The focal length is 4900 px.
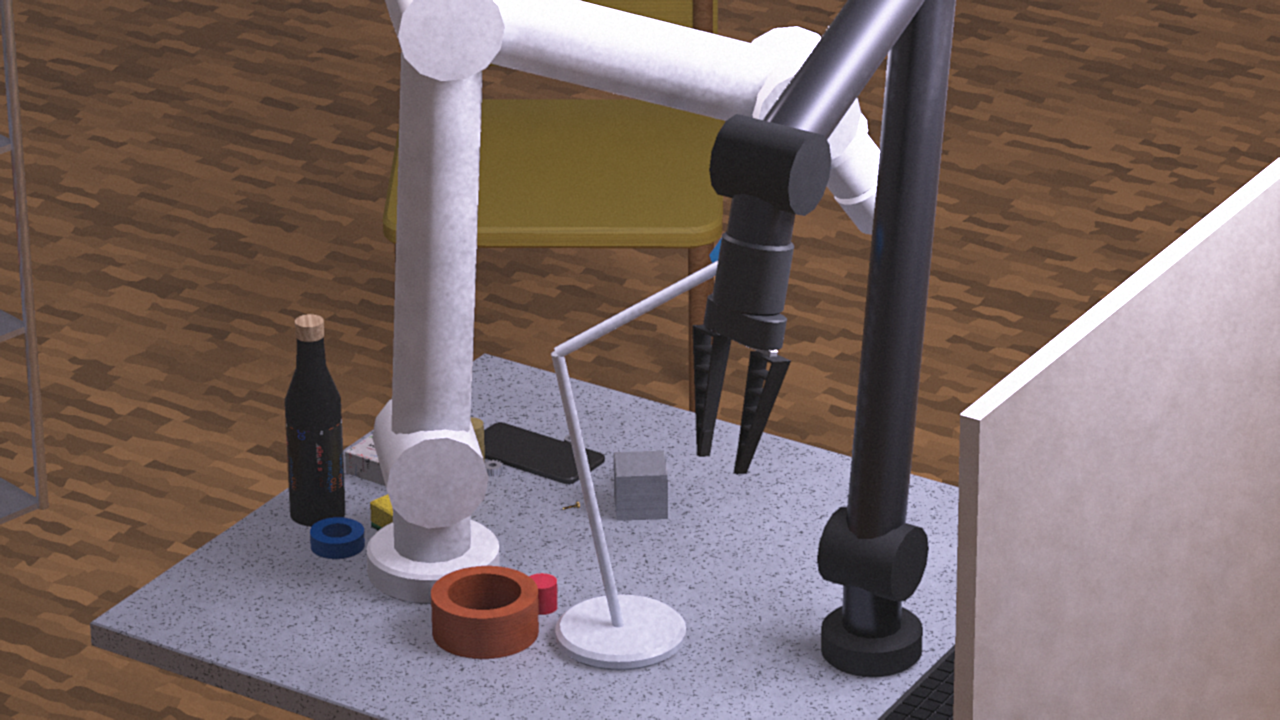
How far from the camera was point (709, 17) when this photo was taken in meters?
6.587

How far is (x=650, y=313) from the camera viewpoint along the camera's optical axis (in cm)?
712.4

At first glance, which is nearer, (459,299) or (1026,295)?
(459,299)

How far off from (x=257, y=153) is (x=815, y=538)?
2611 mm

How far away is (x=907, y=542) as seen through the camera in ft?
16.066

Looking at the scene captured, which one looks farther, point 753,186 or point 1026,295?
point 1026,295

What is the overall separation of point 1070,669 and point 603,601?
2.045 feet

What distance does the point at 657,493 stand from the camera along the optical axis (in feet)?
17.159

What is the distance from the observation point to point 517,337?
277.88 inches

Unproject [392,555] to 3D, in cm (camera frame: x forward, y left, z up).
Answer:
(510.8, 25.8, -20.4)

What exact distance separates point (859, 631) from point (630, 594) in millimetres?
281

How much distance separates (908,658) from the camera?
16.227 feet

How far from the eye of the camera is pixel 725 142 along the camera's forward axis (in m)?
4.517

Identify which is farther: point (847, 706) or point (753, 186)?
point (847, 706)

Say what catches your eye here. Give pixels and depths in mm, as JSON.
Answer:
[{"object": "bottle", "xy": [313, 431], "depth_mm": 5186}, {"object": "cylinder", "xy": [546, 593], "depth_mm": 5053}]

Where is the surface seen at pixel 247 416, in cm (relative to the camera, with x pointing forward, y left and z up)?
(684.5, 54.8, -7.9)

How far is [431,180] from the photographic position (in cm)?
490.0

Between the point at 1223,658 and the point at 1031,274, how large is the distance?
2330mm
